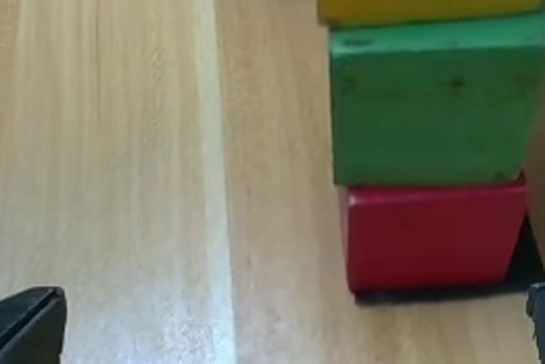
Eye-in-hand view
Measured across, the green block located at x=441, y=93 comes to 3.9cm.
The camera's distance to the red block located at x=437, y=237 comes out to 19.0cm.
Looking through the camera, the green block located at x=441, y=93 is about 15.4cm away.
